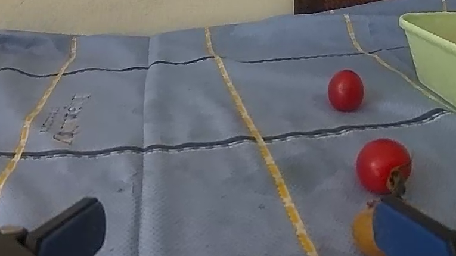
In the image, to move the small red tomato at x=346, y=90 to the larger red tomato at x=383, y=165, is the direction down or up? Down.
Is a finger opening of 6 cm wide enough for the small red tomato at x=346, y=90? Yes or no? Yes.
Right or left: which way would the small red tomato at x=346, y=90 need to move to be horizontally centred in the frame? Left.
